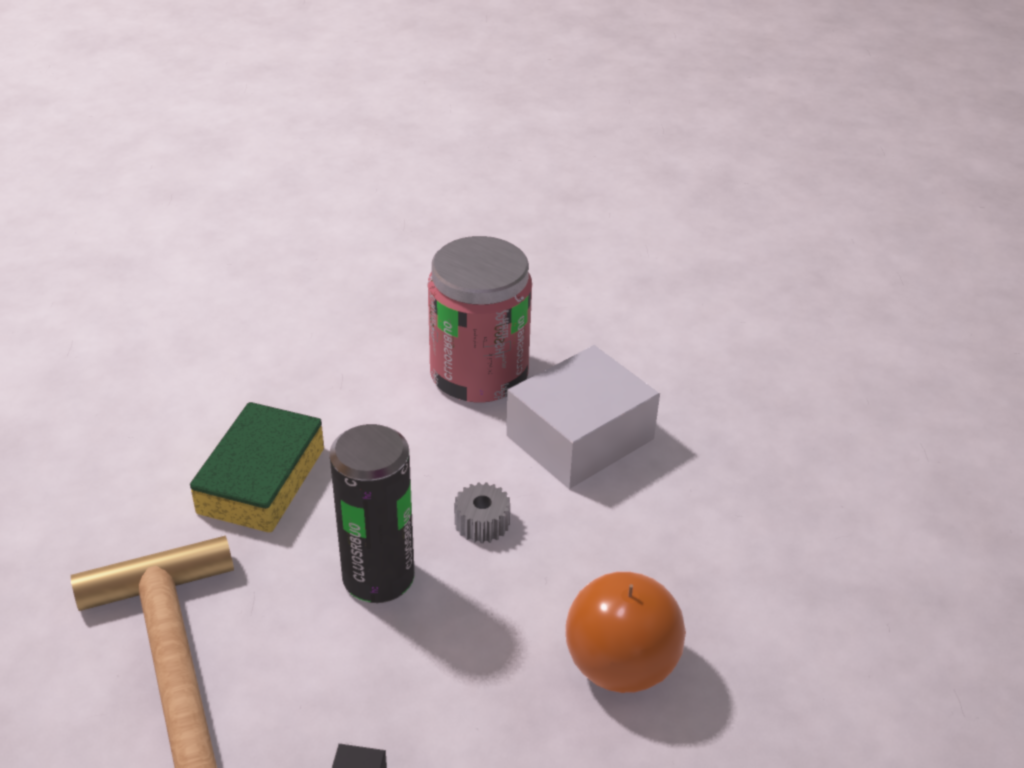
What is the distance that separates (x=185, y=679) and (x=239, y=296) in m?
0.450

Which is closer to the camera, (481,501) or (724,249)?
(481,501)

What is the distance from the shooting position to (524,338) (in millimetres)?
1033

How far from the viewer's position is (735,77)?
1.522 meters

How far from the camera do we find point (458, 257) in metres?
1.011

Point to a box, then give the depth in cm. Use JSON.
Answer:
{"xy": [581, 415], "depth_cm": 97.2}

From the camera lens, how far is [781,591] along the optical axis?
0.909m

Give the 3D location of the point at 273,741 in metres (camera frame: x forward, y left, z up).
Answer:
(0.804, 0.155, -0.233)

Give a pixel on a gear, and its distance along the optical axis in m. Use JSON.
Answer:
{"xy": [482, 512], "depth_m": 0.931}

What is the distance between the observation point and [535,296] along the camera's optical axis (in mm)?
1174

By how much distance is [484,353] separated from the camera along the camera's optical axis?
3.330ft

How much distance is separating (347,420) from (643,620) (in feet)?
1.147

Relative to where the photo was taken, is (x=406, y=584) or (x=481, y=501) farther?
(x=481, y=501)

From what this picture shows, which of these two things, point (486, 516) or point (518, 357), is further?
point (518, 357)

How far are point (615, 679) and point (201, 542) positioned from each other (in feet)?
1.042

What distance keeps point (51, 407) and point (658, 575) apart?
0.526 metres

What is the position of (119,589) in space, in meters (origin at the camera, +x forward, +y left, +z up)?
(0.872, 0.277, -0.145)

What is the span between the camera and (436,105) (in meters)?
1.451

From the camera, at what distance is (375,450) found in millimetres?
819
